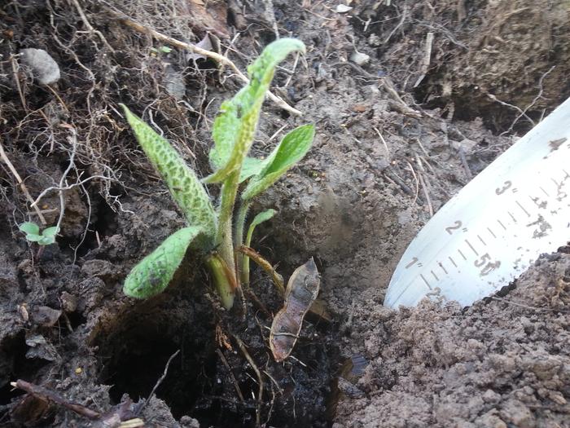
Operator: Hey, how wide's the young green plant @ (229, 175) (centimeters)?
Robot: 7.7 cm.
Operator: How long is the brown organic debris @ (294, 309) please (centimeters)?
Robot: 5.0 cm.
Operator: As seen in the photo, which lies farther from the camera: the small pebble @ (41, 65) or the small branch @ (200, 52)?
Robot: The small branch.
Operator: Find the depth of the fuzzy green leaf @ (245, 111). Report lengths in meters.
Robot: 0.280 m.
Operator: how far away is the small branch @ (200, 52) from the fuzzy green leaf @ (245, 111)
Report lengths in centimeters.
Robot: 11.4 cm.
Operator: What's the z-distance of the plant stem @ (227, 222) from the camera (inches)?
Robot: 12.4 in.
